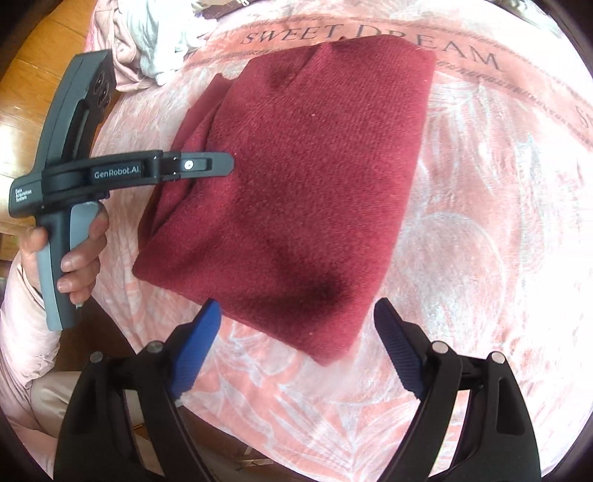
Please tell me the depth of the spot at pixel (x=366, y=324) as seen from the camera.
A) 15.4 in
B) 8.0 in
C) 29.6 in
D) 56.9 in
B)
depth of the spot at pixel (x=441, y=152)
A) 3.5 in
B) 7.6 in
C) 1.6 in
B)
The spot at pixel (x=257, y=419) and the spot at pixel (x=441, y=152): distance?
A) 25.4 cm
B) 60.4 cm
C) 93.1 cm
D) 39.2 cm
D)
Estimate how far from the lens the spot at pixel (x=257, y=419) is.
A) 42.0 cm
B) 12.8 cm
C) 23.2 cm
C)
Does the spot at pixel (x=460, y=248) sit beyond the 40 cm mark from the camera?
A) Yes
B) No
B)
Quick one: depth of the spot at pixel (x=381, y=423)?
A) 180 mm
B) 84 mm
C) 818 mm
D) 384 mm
A)
